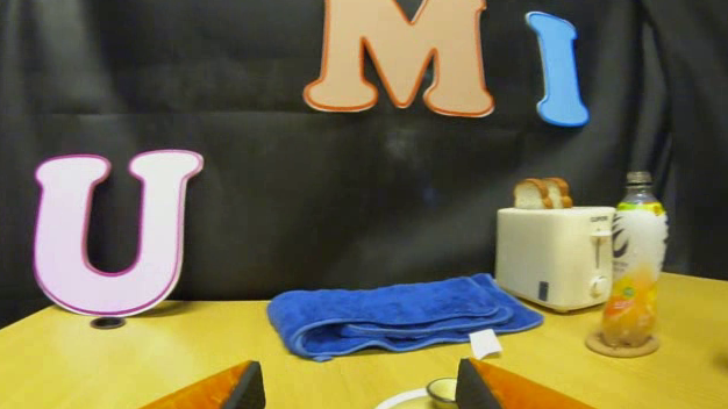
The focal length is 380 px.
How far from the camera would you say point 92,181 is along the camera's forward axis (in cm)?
54.6

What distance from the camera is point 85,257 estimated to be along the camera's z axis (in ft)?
1.631

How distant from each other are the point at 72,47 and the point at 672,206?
6.143 feet

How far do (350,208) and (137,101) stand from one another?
0.468 metres

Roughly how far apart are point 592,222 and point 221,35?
725mm

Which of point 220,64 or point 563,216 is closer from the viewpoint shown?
point 563,216

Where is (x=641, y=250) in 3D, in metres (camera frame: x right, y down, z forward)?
(0.298, 0.056, 0.318)

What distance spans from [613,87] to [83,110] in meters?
1.374

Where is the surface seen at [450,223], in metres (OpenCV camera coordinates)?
(0.174, 0.044, 0.732)

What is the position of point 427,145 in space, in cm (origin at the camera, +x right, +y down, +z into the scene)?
(12.0, -12.6, 69.1)

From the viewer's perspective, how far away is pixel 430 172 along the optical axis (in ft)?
2.307

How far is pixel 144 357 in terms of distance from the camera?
1.158ft

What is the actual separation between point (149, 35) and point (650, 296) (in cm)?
91.6

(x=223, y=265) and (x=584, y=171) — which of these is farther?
(x=584, y=171)

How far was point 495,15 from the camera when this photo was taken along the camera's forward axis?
735 millimetres

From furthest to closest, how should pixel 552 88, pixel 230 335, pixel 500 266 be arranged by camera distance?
pixel 552 88, pixel 500 266, pixel 230 335

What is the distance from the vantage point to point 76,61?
532 millimetres

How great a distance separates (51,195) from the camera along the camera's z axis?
50.6 cm

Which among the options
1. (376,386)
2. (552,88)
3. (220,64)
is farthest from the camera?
(552,88)

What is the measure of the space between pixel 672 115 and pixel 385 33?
4.003 feet

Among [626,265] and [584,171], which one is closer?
[626,265]

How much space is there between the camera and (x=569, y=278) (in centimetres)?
48.9

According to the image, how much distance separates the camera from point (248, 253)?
0.643 metres
